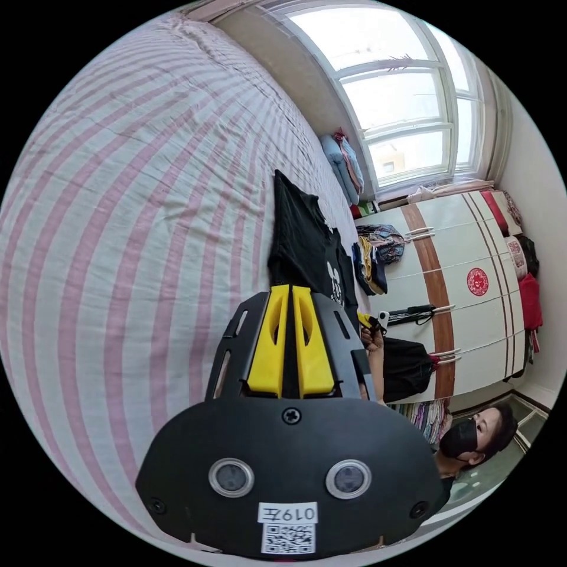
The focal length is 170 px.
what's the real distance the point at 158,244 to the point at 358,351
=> ~16.0 cm.
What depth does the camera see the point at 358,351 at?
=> ~7.3 cm.
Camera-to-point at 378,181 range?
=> ~199.0 cm.
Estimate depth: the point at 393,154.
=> ~150.5 cm.
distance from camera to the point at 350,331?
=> ~8.4 cm.
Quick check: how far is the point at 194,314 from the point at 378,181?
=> ~287.8 cm.
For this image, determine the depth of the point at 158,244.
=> ~11.2 cm.
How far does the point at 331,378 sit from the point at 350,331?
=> ~3.0 cm.
